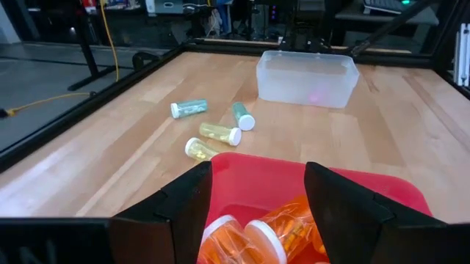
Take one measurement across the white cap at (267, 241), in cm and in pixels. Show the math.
Actual size ≈ 1.6 cm
Edges: (259, 248), (276, 236)
Apparent size = √((276 − 259)² + (248 − 236)²) = 21 px
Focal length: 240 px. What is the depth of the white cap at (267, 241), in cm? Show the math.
Depth = focal length × actual size / apparent size = 240 × 1.6 / 21 = 18.3 cm
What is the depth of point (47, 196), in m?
0.277
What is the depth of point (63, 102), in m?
2.163
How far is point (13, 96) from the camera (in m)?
2.278
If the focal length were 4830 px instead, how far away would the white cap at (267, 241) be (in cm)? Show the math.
Depth = focal length × actual size / apparent size = 4830 × 1.6 / 21 = 368.0 cm
